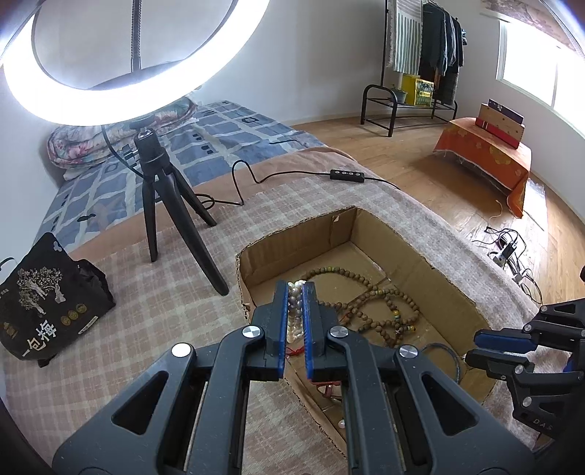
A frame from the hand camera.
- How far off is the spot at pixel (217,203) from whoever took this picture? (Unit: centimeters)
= 39.2
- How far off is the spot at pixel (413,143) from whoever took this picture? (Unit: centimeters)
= 151.9
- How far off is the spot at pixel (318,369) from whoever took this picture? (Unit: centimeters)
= 6.6
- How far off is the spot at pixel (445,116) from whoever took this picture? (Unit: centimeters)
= 228.3
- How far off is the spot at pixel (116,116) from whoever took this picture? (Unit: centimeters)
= 12.7
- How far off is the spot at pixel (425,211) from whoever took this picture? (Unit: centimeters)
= 36.4
